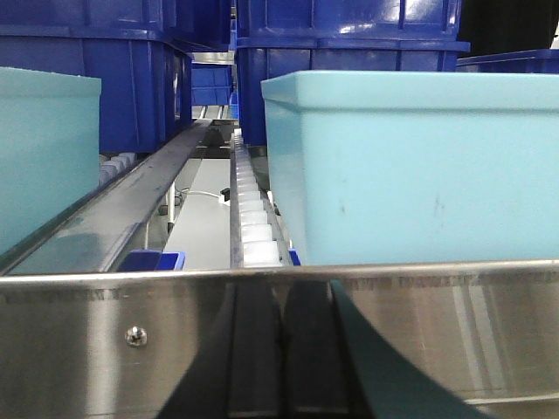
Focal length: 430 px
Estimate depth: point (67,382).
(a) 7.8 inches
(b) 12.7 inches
a
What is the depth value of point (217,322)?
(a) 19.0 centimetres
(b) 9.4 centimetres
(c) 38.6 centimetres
b
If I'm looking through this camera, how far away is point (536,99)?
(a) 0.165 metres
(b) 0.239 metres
b
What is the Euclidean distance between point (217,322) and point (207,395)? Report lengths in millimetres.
24 millimetres
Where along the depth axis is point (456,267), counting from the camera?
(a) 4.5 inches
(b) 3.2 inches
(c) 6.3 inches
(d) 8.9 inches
d
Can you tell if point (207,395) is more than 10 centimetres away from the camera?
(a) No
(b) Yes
a
